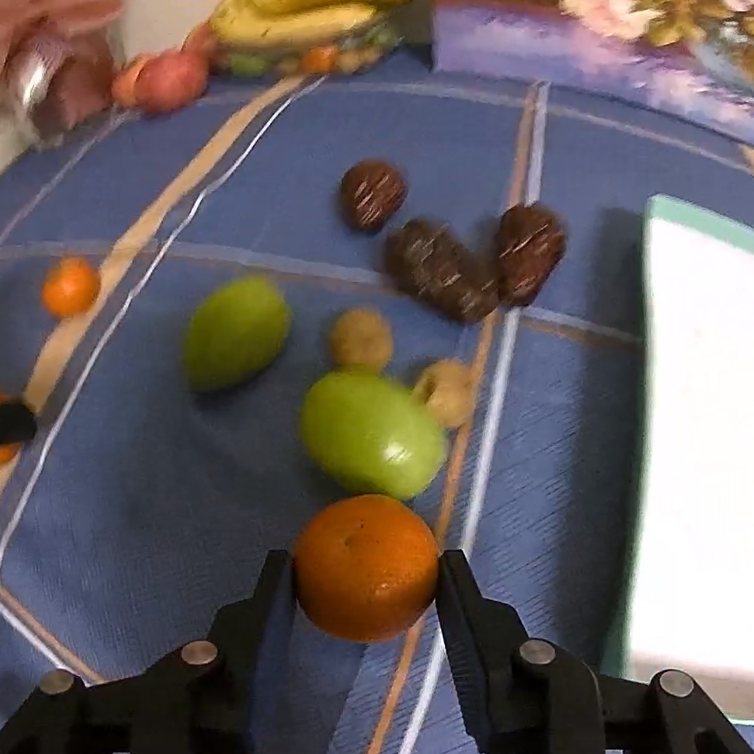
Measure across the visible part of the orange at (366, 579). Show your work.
Physical size: about 3.7 cm
Opposite edges: (360, 495), (372, 641)
Size in pixels = sqrt((372 - 360)^2 + (641 - 495)^2) = 146 px
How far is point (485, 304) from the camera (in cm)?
18.6
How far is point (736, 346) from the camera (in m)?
0.174
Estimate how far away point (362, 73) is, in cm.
34.3
